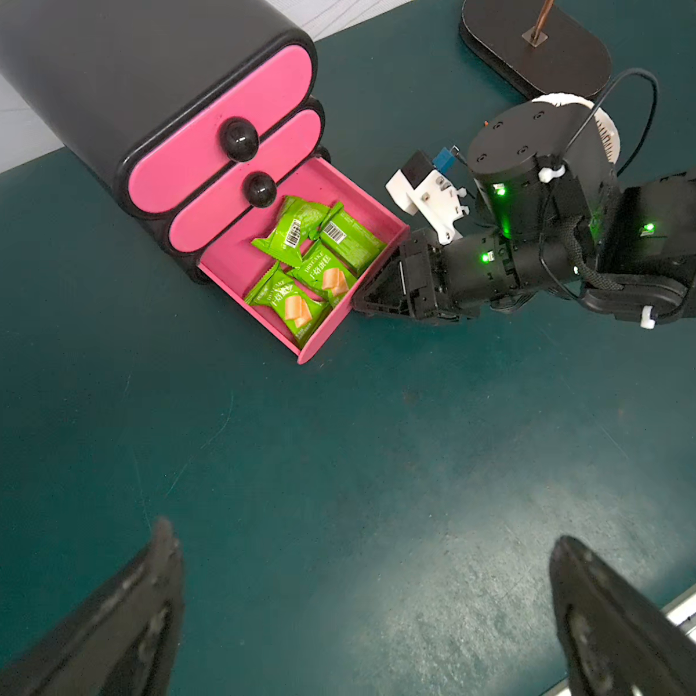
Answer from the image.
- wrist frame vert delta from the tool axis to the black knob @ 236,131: up by 9 cm
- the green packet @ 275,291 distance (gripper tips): 33 cm
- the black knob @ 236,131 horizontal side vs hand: left
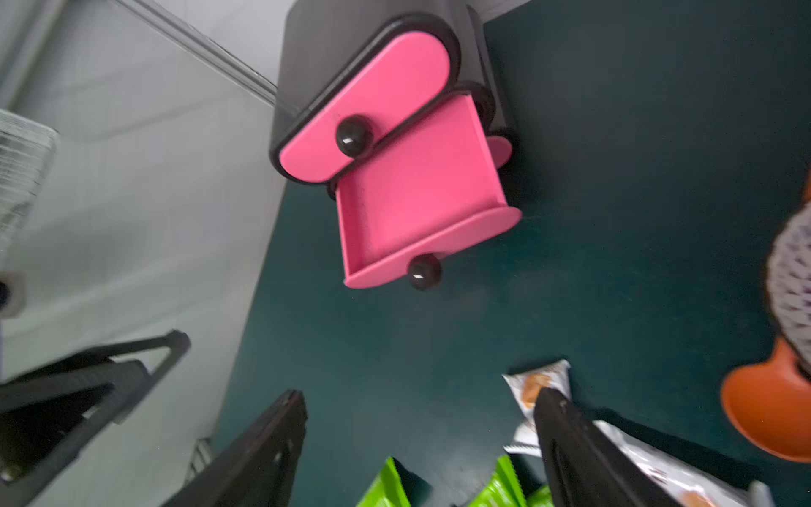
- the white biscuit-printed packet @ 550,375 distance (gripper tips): 18 cm
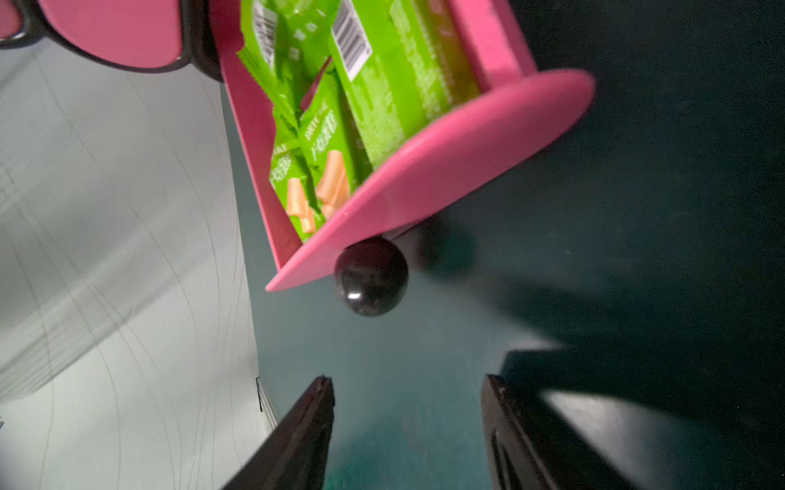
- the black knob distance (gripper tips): 4 cm
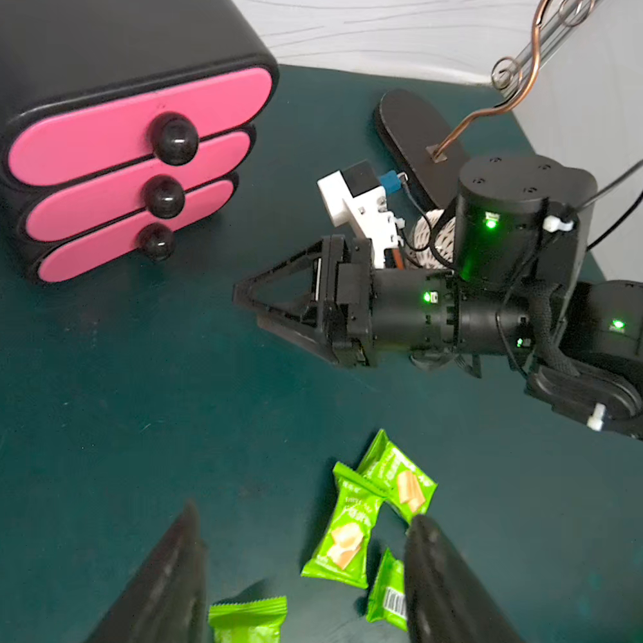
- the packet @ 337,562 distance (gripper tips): 29 cm
